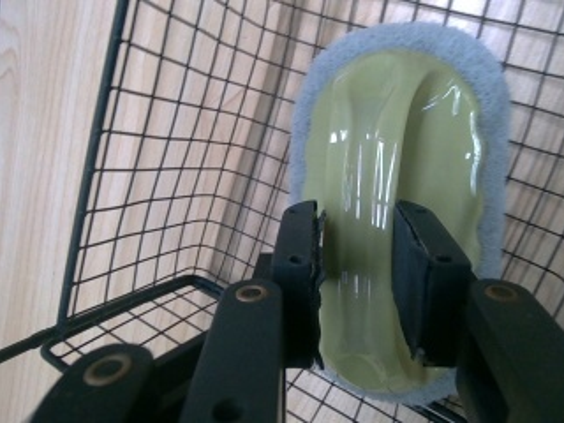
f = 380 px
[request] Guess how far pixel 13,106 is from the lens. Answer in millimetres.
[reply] About 261 mm from the camera.
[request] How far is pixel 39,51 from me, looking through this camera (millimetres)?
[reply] Its depth is about 245 mm.
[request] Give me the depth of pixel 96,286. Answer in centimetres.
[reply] Approximately 24.5 cm.
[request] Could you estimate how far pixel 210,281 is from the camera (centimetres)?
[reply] Estimated at 20.6 cm.
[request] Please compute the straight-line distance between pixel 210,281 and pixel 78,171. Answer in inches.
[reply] Best guess: 4.4 in.
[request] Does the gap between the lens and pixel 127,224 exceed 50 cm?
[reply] No
